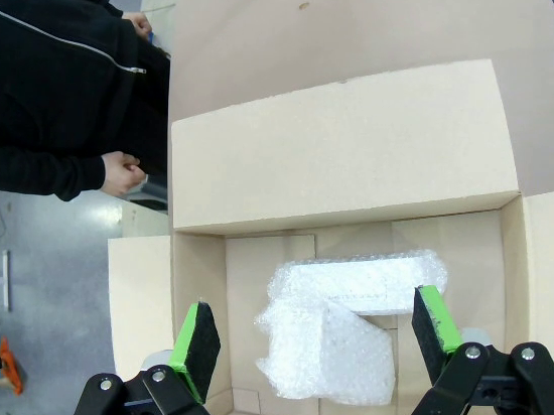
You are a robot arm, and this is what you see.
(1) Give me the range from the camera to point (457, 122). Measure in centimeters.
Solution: 27.8 centimeters
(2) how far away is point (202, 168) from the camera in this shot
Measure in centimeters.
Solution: 37.5 centimeters
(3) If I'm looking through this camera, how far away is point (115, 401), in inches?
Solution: 3.3 inches
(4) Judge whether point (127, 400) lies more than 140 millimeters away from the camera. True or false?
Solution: false
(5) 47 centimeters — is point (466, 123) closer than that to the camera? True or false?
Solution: true
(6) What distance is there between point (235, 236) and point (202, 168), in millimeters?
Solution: 121 millimeters
